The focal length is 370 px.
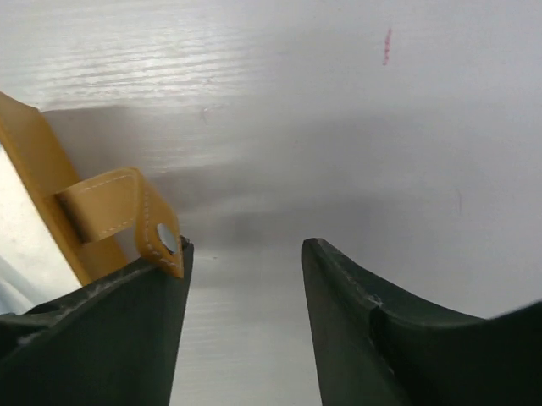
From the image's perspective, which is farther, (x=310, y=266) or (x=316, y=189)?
(x=316, y=189)

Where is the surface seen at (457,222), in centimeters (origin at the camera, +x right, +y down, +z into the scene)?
(10.2, 1.0, 20.5)

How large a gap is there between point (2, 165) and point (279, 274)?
150mm

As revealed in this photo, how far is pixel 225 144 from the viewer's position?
0.187 m

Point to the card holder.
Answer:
(23,164)

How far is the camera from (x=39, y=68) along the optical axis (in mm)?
172

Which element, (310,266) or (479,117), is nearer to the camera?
(310,266)

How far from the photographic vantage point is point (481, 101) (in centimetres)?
19.0

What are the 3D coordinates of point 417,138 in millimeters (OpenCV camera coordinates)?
(75, -34, 193)

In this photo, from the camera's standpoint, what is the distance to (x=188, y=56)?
0.576ft

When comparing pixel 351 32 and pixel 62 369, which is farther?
pixel 351 32

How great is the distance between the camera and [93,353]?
0.062 meters

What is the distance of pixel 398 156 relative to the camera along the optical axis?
19.4cm

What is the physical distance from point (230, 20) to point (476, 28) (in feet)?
0.393

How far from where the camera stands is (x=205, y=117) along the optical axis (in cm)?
18.3

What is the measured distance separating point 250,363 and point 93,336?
17.1 centimetres

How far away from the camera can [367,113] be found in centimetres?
18.8

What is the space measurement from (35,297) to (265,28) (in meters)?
0.180
